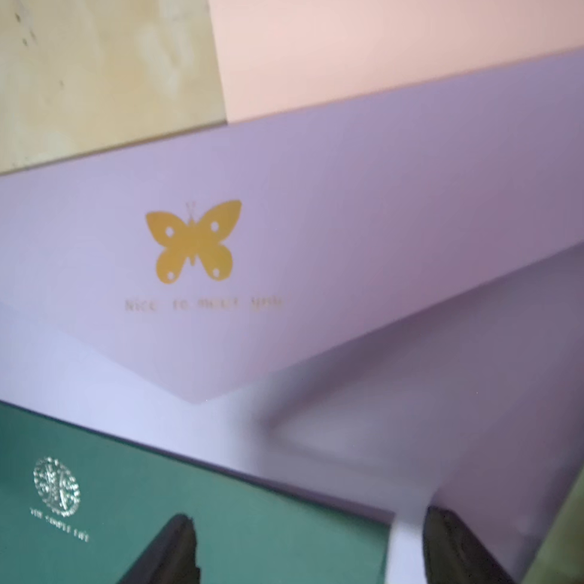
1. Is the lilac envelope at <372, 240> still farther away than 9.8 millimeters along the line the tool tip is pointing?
yes
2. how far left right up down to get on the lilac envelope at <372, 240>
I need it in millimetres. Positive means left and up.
(-12, 60)
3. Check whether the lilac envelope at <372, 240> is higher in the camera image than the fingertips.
yes
